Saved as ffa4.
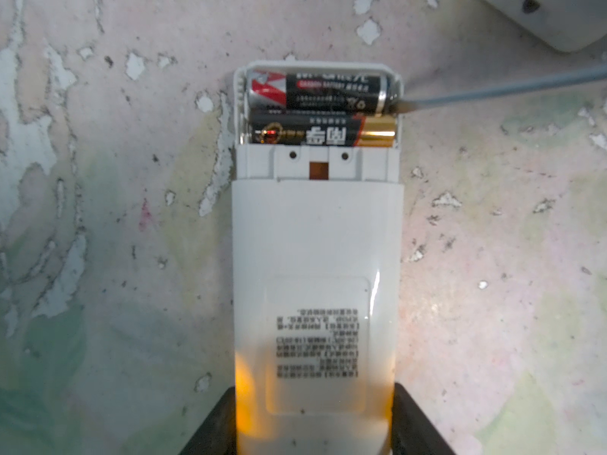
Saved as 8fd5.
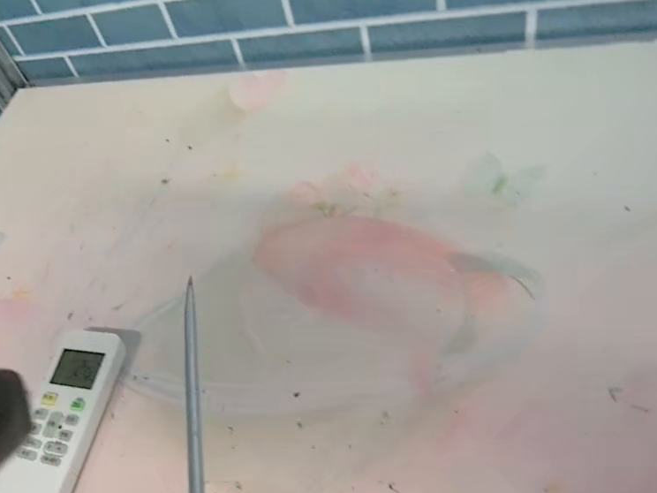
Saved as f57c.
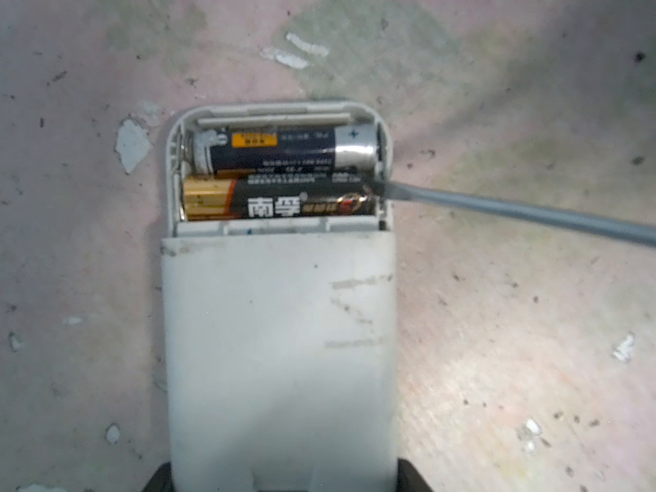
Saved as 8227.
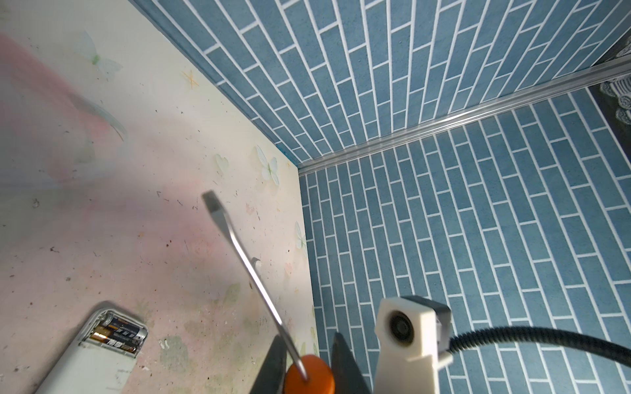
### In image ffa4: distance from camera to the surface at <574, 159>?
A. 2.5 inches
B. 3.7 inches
B. 3.7 inches

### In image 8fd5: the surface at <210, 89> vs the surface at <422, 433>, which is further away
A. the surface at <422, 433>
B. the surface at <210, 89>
B. the surface at <210, 89>

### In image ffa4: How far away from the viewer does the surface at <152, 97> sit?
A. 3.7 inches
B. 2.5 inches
A. 3.7 inches

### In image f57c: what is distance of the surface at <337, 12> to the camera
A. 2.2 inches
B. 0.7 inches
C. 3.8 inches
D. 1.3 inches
C. 3.8 inches

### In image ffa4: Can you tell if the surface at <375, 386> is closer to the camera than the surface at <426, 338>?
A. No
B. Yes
B. Yes

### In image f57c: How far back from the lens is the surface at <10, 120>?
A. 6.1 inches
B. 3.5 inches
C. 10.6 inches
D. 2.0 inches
B. 3.5 inches

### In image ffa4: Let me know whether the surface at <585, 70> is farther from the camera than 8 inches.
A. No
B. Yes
A. No

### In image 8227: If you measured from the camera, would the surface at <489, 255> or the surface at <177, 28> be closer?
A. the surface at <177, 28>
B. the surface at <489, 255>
A. the surface at <177, 28>

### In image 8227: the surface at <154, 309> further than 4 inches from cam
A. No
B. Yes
B. Yes

